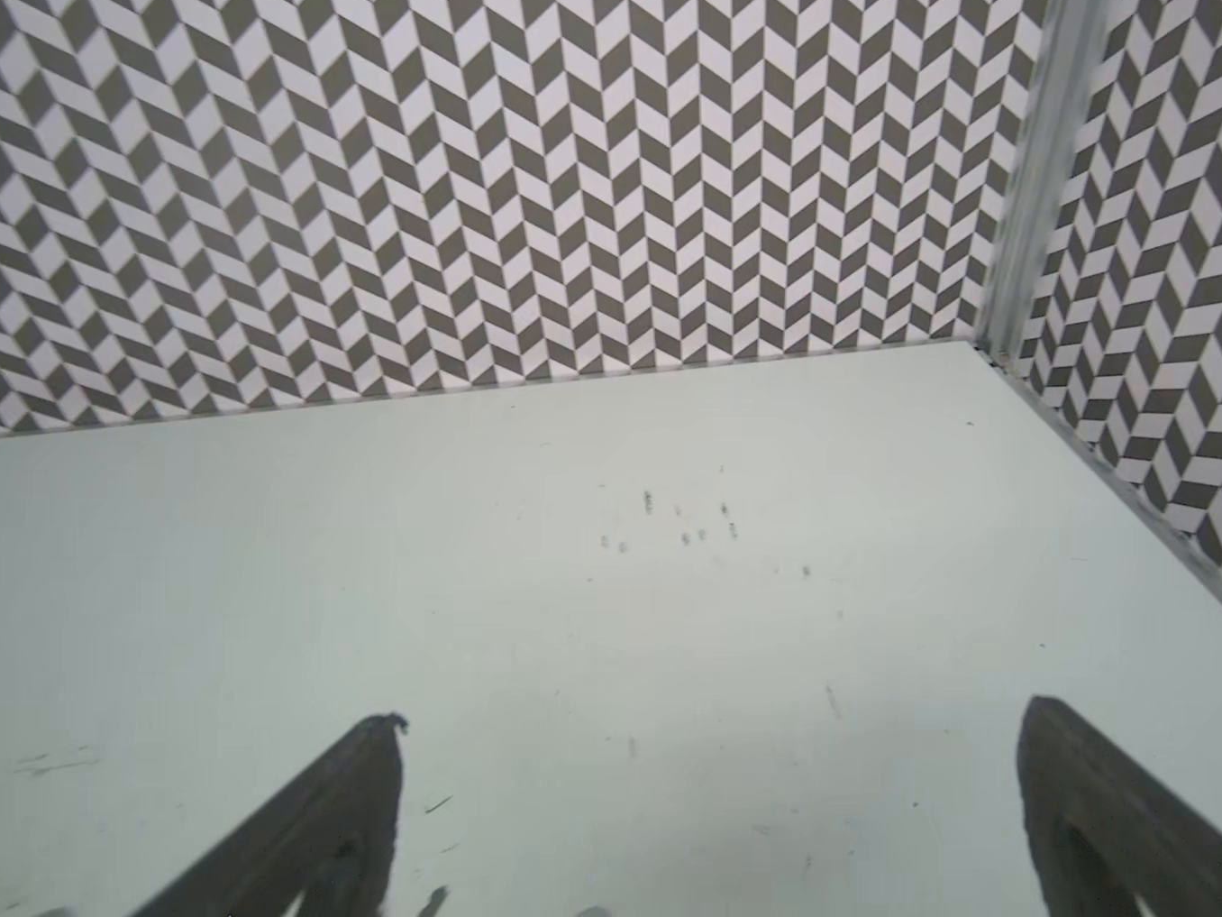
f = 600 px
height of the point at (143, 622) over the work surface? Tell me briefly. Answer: Relative to the work surface, the height of the point at (143, 622) is 0.0cm.
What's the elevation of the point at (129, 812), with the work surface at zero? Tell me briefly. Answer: Measured up from the work surface, the point at (129, 812) is at 0.0cm.
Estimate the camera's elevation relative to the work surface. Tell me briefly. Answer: The camera is 27.1cm above the work surface.
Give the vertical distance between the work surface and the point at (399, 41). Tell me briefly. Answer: Measured up from the work surface, the point at (399, 41) is at 24.3cm.
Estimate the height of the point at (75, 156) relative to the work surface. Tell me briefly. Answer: The point at (75, 156) is 18.8cm above the work surface.
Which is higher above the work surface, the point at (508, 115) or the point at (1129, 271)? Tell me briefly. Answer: Of the point at (508, 115) and the point at (1129, 271), the point at (508, 115) is higher.
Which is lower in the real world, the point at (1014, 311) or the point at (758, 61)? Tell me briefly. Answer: The one that's lower is the point at (1014, 311).
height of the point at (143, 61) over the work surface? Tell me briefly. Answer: Measured up from the work surface, the point at (143, 61) is at 24.1cm.
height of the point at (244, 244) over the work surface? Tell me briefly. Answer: The point at (244, 244) is 11.9cm above the work surface.
